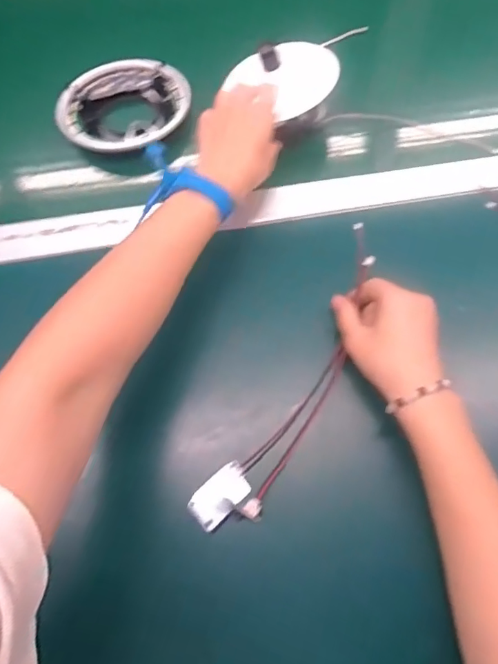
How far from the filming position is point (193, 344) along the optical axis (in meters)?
0.446

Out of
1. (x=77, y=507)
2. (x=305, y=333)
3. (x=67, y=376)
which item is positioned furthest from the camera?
(x=305, y=333)

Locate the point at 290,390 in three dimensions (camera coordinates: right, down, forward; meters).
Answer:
(0.041, 0.046, 0.458)

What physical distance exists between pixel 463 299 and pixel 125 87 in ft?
1.448

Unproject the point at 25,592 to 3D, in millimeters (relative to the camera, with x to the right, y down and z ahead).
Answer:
(-93, 106, 253)

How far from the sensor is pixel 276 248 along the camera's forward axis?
44.4 cm

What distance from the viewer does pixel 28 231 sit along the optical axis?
0.484m

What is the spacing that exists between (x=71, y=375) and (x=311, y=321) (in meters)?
0.230

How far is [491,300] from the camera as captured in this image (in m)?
0.478

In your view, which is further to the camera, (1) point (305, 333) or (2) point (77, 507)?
(1) point (305, 333)

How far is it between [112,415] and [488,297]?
0.371 meters

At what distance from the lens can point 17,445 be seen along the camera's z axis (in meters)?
0.271

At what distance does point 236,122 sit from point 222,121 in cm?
1.3

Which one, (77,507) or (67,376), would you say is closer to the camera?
(67,376)

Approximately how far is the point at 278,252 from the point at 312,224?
0.138ft

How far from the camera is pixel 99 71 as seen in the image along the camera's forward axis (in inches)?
20.17

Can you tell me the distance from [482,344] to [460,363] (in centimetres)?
3.1

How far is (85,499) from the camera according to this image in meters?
0.418

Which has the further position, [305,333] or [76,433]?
[305,333]

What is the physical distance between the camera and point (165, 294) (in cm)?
35.4

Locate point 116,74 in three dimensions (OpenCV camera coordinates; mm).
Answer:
(-149, -295, 518)

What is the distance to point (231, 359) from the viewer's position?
0.451m

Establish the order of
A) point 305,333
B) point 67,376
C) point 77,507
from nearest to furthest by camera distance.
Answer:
point 67,376 < point 77,507 < point 305,333
